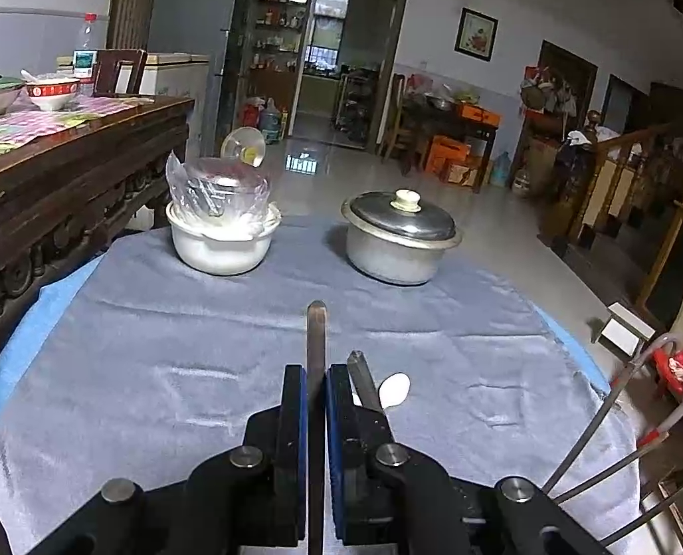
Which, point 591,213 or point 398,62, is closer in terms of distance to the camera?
point 591,213

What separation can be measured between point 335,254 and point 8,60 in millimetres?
1674

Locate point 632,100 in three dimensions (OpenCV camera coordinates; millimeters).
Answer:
(4383, -2562, 4498)

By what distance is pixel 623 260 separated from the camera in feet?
8.277

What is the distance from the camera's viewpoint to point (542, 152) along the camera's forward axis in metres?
4.446

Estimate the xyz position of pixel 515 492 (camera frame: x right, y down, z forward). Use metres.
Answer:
(0.034, 0.041, 0.066)

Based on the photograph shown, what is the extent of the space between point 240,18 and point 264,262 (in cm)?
292.7

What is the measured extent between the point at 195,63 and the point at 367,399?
2.487 m

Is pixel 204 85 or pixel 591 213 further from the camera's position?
pixel 591 213

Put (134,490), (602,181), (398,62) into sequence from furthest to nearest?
1. (398,62)
2. (602,181)
3. (134,490)

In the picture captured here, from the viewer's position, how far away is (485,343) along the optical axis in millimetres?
604

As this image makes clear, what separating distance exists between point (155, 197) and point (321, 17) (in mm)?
4370

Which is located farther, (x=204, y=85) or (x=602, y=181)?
(x=602, y=181)

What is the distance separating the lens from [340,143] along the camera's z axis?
474.1 centimetres

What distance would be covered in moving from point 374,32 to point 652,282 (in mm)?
4016

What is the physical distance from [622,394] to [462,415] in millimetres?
1625

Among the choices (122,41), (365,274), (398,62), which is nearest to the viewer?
(365,274)

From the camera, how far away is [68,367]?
1.212ft

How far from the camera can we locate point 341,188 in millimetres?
3213

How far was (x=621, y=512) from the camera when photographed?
1.117 feet

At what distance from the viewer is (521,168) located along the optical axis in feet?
15.513

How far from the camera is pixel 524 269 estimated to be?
258.5 centimetres

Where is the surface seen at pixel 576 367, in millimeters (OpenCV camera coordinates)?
(390, 148, 583)
